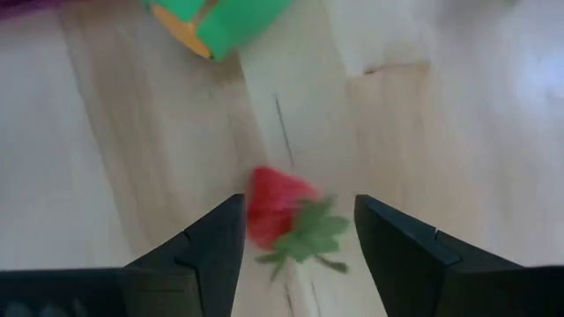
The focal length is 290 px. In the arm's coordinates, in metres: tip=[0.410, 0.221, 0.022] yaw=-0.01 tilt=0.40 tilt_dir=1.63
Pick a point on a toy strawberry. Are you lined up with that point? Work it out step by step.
Toy strawberry: at (275, 214)
Where the gripper would land: (305, 201)
Gap right in the picture ≈ -0.013 m
Gap up in the picture ≈ -0.006 m
Picture right, in the arm's axes = (cos(yaw), sin(yaw)) = (cos(-0.01), sin(-0.01)) = (1.000, -0.010)
Picture up, in the arm's axes = (-sin(yaw), cos(yaw)) = (0.010, 1.000)
Move = gap right · picture right + gap up · picture up = -0.013 · (1.000, -0.010) + (-0.006) · (0.010, 1.000) = (-0.013, -0.006) m
Target = tip + move = (0.410, 0.221) + (-0.013, -0.006) = (0.397, 0.215) m
Length of the move = √((-0.013)² + (-0.006)²) = 0.014 m
Lined up (within 0.02 m)? 0.014 < 0.02, so yes
